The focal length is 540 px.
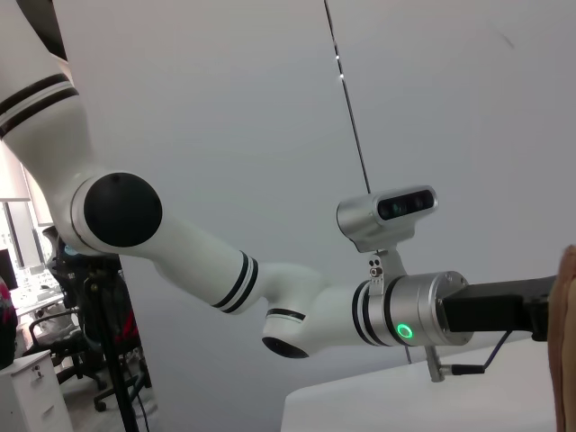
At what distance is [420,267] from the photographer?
2.682 feet

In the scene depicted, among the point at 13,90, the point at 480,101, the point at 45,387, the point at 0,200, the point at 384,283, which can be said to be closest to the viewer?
the point at 13,90

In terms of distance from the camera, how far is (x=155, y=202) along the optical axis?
46.6 centimetres

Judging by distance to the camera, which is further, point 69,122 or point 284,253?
point 284,253

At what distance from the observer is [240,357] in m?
0.834

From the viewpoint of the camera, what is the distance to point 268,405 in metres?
0.835

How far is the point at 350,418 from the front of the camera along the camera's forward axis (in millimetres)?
670

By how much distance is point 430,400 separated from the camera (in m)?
0.672

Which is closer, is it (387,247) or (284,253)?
(387,247)

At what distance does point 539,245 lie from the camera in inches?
31.66

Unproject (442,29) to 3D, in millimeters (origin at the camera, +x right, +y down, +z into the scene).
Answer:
(214, -272, 795)

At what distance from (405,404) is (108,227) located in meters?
0.428

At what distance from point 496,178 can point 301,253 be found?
1.004ft

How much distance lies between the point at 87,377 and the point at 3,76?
12.108 ft

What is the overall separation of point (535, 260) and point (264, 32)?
20.56 inches

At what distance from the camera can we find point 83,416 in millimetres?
3088

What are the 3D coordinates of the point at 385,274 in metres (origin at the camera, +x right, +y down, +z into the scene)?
(0.081, 0.050, 0.483)
